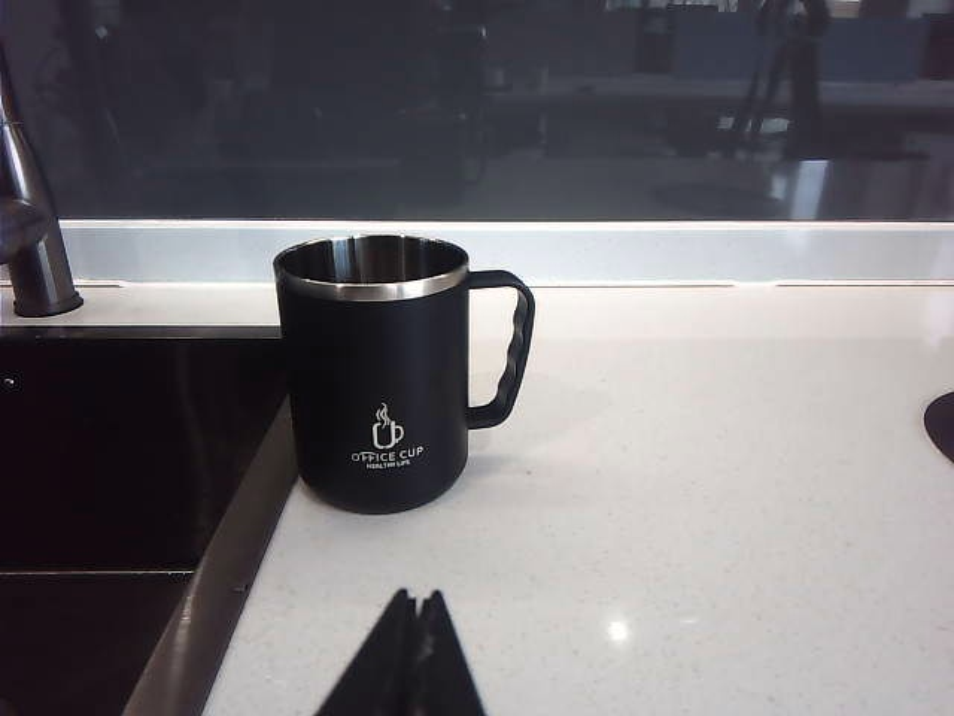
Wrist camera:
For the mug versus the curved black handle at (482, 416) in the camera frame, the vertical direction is up.
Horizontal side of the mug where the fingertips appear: right
